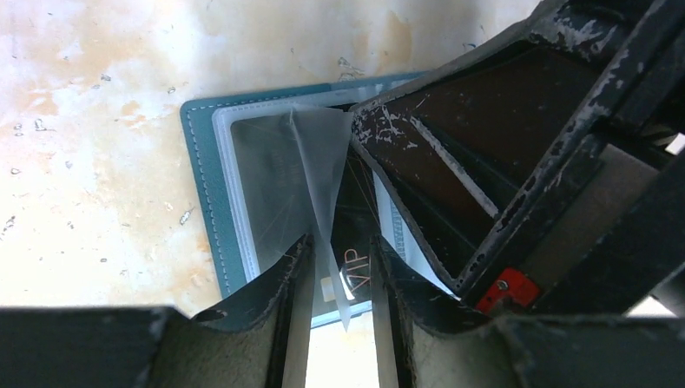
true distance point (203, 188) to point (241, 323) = 94 mm
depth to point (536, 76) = 87 mm
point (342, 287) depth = 171 mm
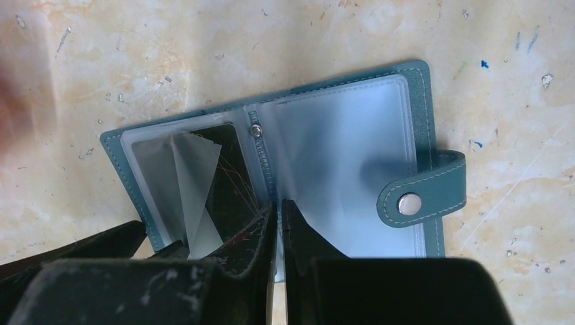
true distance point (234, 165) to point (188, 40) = 62 mm
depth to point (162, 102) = 145 mm
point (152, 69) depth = 140 mm
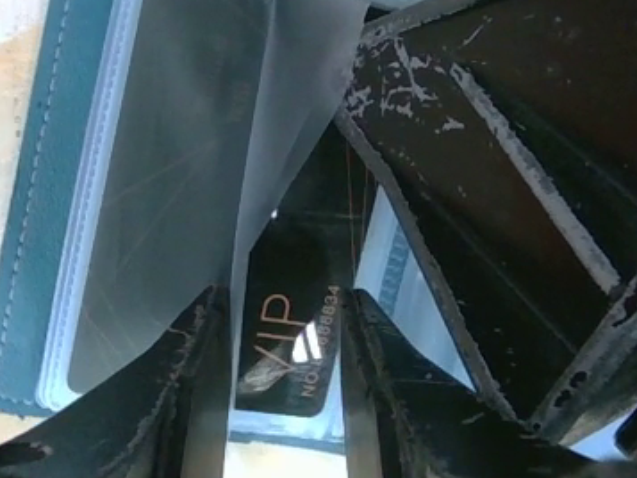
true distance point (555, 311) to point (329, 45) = 75 mm
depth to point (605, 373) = 84 mm
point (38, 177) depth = 148 mm
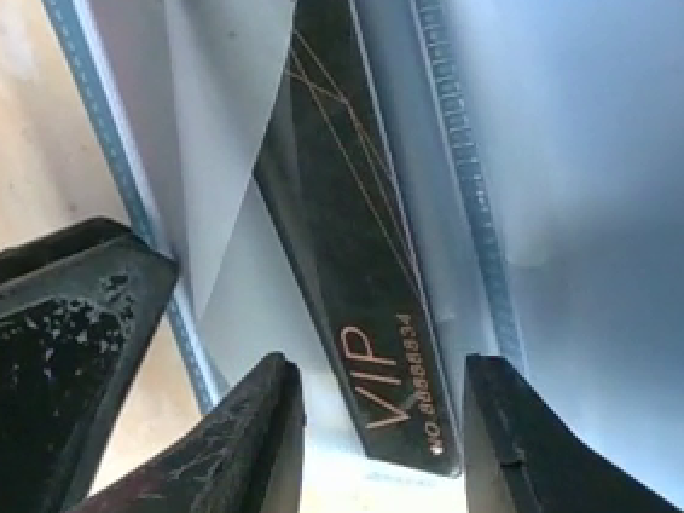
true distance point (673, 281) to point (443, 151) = 38 mm
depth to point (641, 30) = 122 mm
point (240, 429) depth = 112 mm
